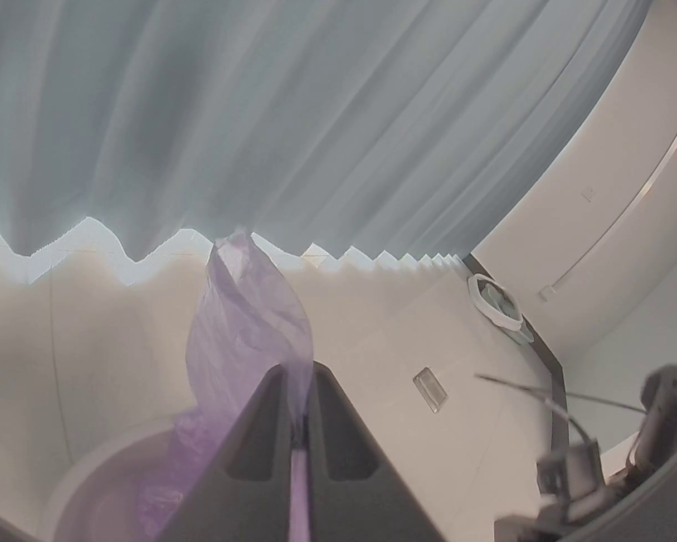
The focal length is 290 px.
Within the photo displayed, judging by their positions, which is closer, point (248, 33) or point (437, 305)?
point (248, 33)

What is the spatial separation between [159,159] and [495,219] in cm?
176.7

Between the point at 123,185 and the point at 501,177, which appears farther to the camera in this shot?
the point at 501,177

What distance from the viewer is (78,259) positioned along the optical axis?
0.369 metres

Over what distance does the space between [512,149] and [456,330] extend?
2.399 ft

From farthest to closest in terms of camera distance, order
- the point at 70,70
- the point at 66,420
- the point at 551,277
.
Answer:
the point at 551,277 → the point at 66,420 → the point at 70,70

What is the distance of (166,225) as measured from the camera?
0.433 m

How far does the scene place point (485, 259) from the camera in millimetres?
1809

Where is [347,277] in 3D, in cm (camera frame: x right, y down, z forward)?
(2.9, 2.1, 93.1)

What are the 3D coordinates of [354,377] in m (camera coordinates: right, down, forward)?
(0.040, 0.245, 0.666)

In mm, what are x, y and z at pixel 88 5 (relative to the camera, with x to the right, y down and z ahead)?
(-225, -237, 129)

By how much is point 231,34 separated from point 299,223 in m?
0.476

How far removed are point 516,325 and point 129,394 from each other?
67.33 inches

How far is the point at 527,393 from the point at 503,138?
1.107 m

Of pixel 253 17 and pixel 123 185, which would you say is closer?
pixel 253 17

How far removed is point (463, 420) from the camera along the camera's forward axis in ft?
2.617

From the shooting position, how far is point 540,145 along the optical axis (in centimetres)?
113.3

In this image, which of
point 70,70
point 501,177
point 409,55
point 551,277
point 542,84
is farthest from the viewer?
point 551,277

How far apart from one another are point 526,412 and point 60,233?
1.571 meters

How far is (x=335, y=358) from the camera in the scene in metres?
0.670

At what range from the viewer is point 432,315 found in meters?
1.121

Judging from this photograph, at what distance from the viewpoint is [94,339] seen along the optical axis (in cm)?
32.9

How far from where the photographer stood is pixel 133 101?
0.248 meters
